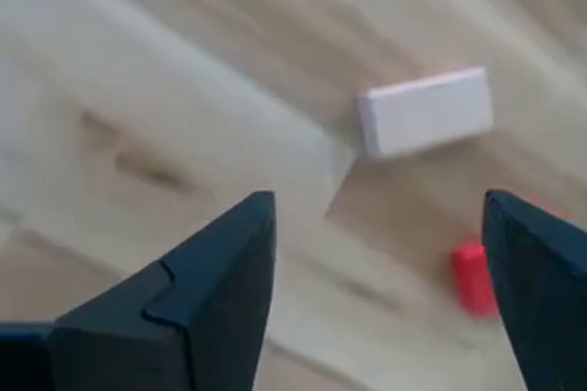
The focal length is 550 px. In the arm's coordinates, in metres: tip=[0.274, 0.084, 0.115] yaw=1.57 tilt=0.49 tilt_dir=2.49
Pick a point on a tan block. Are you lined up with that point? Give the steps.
Tan block: at (425, 113)
Where the gripper would land: (264, 169)
Gap right in the image ≈ 0.073 m
Gap up in the image ≈ 0.024 m
Image right, in the arm's axes = (cos(yaw), sin(yaw)) = (cos(1.57), sin(1.57)) = (0.001, 1.000)
Image up, in the arm's axes = (-sin(yaw), cos(yaw)) = (-1.000, 0.001)
Move = gap right × image right + gap up × image up = 0.073 × (0.001, 1.000) + 0.024 × (-1.000, 0.001) = (-0.024, 0.073) m
Goal = tip + move = (0.274, 0.084) + (-0.024, 0.073) = (0.250, 0.157) m
Length of the move = √((-0.024)² + 0.073²) = 0.077 m
Lined up (within 0.02 m)? 0.077 ≥ 0.02, so no
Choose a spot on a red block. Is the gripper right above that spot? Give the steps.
Red block: at (471, 277)
Where the gripper would land: (264, 169)
Gap right in the image ≈ 0.097 m
Gap up in the image ≈ -0.052 m
Image right, in the arm's axes = (cos(yaw), sin(yaw)) = (cos(1.57), sin(1.57)) = (0.001, 1.000)
Image up, in the arm's axes = (-sin(yaw), cos(yaw)) = (-1.000, 0.001)
Move = gap right × image right + gap up × image up = 0.097 × (0.001, 1.000) + (-0.052) × (-1.000, 0.001) = (0.052, 0.097) m
Goal = tip + move = (0.274, 0.084) + (0.052, 0.097) = (0.326, 0.181) m
Length of the move = √(0.052² + 0.097²) = 0.110 m
Lined up (within 0.02 m)? 0.110 ≥ 0.02, so no
